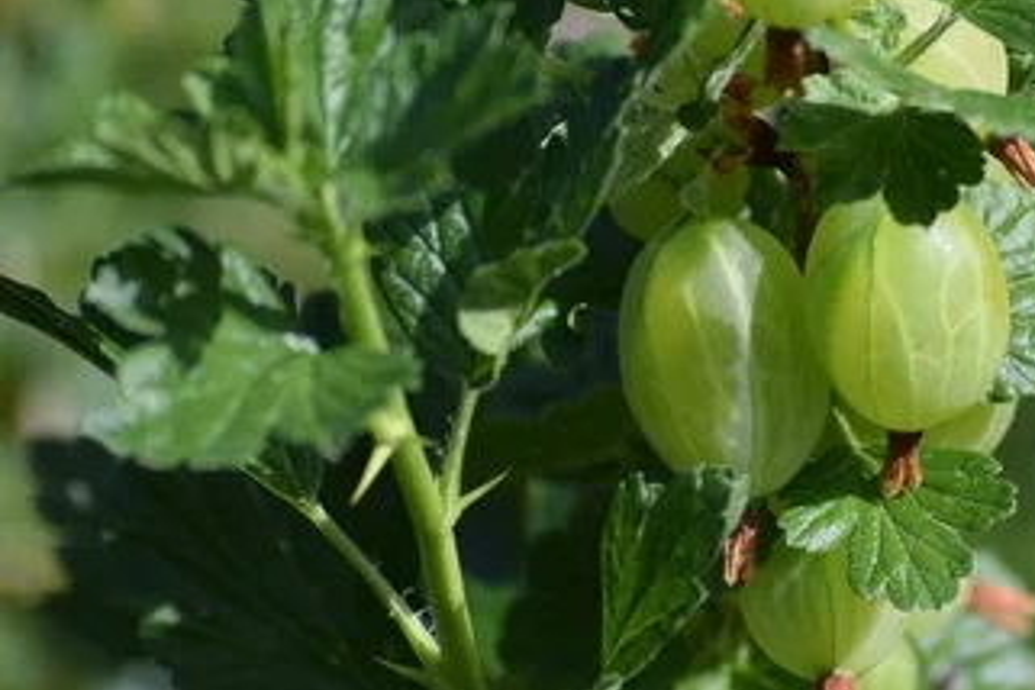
> How far does the ripening gooseberry seen at (x=723, y=353) extend at its longest in m?
0.022 metres.
> Could a parallel gripper set to 0.03 metres close around the ripening gooseberry seen at (x=723, y=353)?
Options: No | Yes
Yes
> Along whichever side is longest, how long is the green stem seen at (x=378, y=585)?
Options: 0.018 metres | 0.030 metres | 0.051 metres | 0.087 metres
0.018 metres
> Which is nearer to us in this shot, the ripening gooseberry seen at (x=723, y=353) or the green leaf seen at (x=220, y=594)?
Options: the green leaf | the ripening gooseberry
the ripening gooseberry
> what depth is the green stem seen at (x=378, y=585) at
Options: 0.314 metres | 0.209 metres | 0.473 metres | 0.139 metres
0.314 metres
